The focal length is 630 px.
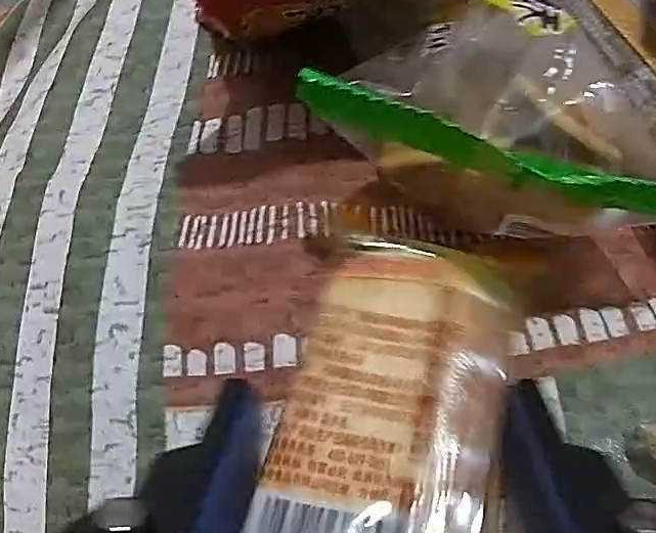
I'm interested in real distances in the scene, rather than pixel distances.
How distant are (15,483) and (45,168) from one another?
0.093 metres

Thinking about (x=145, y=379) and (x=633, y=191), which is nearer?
(x=633, y=191)

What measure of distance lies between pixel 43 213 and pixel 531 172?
0.422ft

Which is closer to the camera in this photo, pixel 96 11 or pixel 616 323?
pixel 616 323

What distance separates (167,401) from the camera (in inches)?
5.13

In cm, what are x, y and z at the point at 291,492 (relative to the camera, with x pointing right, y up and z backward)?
(-0.6, -3.6, -9.5)

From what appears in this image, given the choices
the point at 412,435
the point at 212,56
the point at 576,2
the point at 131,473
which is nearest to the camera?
the point at 412,435

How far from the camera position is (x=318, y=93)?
0.372 feet

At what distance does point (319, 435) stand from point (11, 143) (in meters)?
0.145

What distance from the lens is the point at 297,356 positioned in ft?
0.437

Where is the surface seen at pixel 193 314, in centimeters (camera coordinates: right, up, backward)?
(-3.1, -1.1, -14.1)

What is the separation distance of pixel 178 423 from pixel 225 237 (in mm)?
48

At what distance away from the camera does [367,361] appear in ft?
0.346

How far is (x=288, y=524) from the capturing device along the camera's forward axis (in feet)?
0.301

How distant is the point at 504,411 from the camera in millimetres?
105

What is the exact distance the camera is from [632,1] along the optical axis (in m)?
0.159

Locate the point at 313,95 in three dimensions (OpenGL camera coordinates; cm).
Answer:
(-0.3, 3.2, -11.4)

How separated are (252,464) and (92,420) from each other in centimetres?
4.9

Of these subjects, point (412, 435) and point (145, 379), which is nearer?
point (412, 435)

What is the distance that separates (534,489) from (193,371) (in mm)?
77

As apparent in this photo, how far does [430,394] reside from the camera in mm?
101

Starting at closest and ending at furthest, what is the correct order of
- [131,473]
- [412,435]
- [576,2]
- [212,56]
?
[412,435]
[131,473]
[576,2]
[212,56]

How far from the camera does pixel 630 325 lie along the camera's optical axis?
133 millimetres
